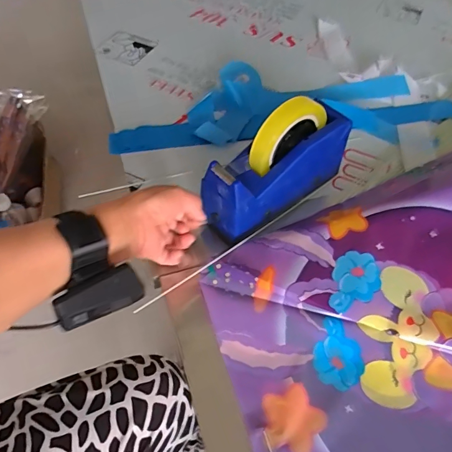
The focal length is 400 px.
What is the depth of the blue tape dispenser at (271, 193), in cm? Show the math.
Edges: (206, 215), (351, 122)
Real size ≈ 21.3 cm
Size in pixels = sqrt((351 - 206)^2 + (215 - 122)^2) = 172 px
Distance from the camera = focal length * real size / size in pixels = 400 * 21.3 / 172 = 49.5 cm
